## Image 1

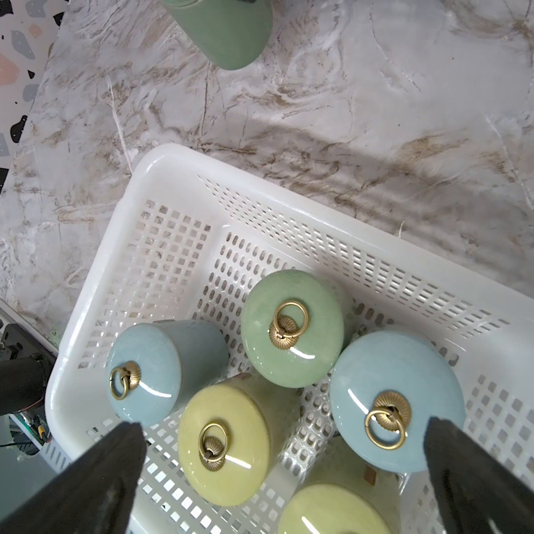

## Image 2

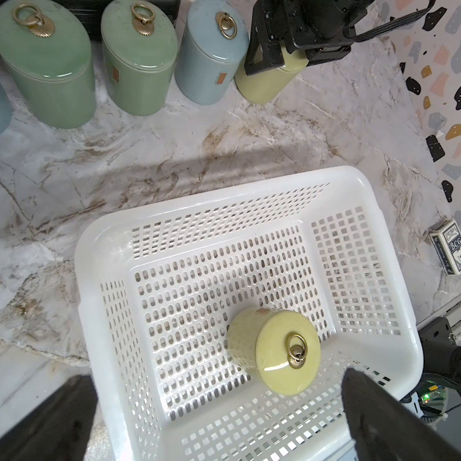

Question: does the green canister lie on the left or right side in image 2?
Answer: left

